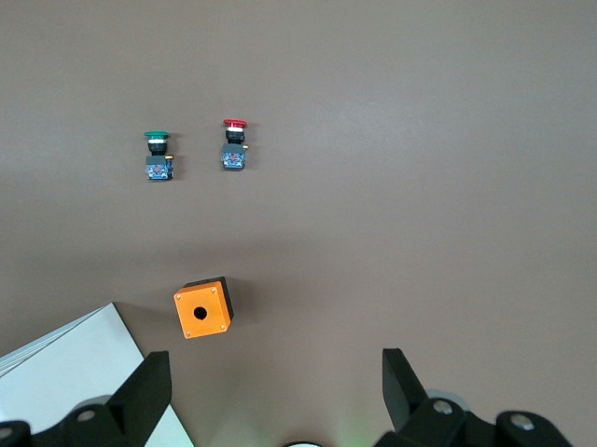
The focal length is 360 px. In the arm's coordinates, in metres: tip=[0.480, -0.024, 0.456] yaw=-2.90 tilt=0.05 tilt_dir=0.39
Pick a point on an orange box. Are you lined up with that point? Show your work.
Orange box: at (203, 306)
Where the gripper would land: (304, 226)
Error right in the picture ≈ -0.161 m
Error up in the picture ≈ -0.120 m
Picture right, in the arm's axes = (cos(yaw), sin(yaw)) = (cos(-2.90), sin(-2.90)) = (-0.971, -0.239)
Picture up, in the arm's axes = (-sin(yaw), cos(yaw)) = (0.239, -0.971)
Move = error right · picture right + error up · picture up = -0.161 · (-0.971, -0.239) + (-0.120) · (0.239, -0.971) = (0.128, 0.155) m
New position = tip + move = (0.480, -0.024) + (0.128, 0.155) = (0.608, 0.131) m
Distance to move = √(0.128² + 0.155²) = 0.201 m
Lined up (within 0.02 m)? 0.201 ≥ 0.02, so no
